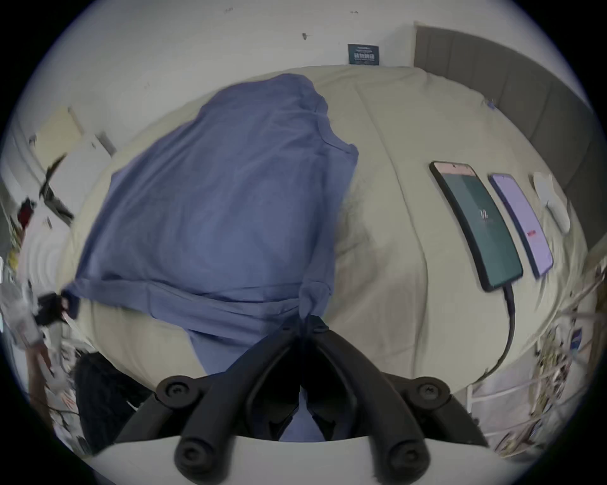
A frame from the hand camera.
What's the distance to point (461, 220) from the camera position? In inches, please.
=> About 5.3 inches.
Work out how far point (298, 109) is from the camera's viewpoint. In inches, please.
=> Point (298, 109) sits about 9.6 inches away.
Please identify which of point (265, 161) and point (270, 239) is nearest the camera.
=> The closer one is point (270, 239).
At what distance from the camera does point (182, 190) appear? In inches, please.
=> It's 8.3 inches away.
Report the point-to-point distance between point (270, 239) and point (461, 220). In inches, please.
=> It's about 7.6 inches.
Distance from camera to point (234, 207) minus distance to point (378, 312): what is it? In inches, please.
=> 2.5 inches, approximately.
